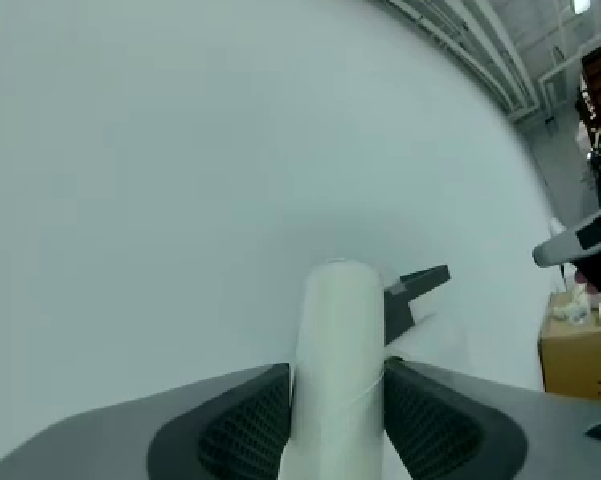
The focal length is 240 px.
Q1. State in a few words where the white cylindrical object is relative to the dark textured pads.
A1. Between the two pads

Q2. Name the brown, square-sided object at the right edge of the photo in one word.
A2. Box

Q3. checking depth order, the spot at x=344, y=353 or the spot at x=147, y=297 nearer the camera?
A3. the spot at x=344, y=353

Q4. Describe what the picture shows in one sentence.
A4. A gripper with dark, textured finger pads holds a white cylindrical object in front of a plain pale surface, with pipes and a brown box visible off to the right.

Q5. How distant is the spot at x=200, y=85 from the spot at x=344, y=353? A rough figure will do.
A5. 16 inches

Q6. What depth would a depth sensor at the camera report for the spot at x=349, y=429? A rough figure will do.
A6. 3 inches

